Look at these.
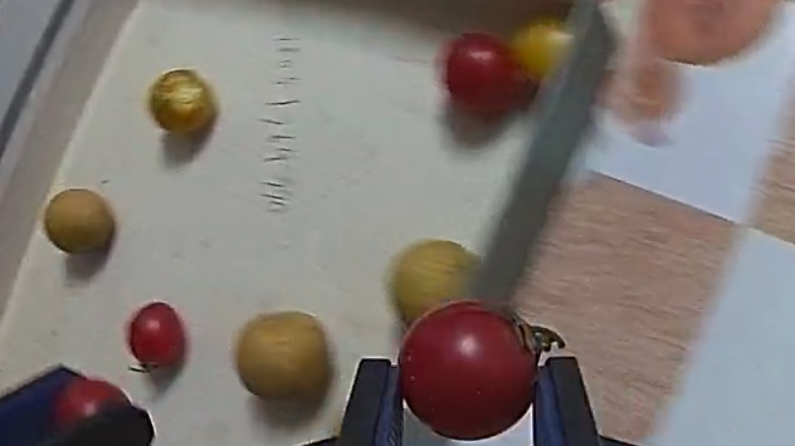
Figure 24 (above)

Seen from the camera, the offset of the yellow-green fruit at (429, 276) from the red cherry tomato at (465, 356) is 1 centimetre to the left, 0 centimetres up and 8 centimetres forward.
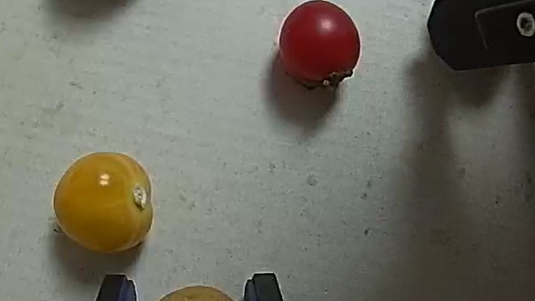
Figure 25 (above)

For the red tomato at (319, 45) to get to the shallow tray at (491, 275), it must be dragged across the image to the right.
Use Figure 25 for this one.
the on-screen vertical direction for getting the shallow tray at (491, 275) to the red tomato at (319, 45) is up
